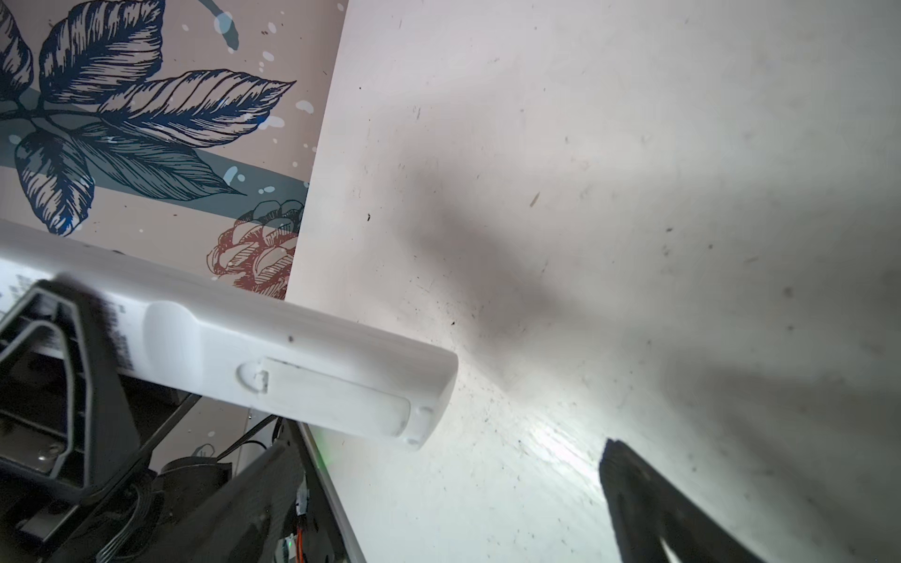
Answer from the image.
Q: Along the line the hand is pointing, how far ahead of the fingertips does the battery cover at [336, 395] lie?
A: 3.0 cm more.
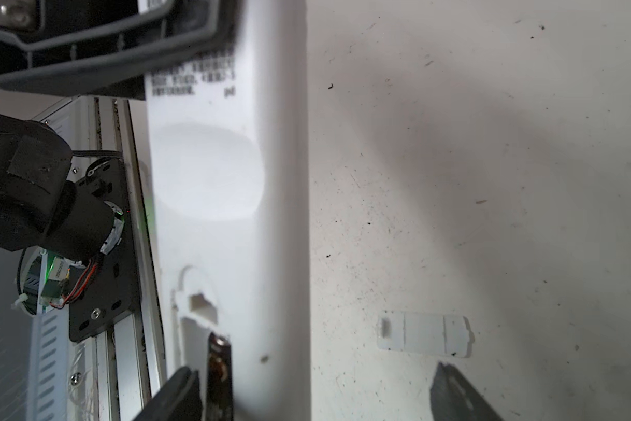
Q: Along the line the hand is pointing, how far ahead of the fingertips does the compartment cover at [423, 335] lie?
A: 11.0 cm more.
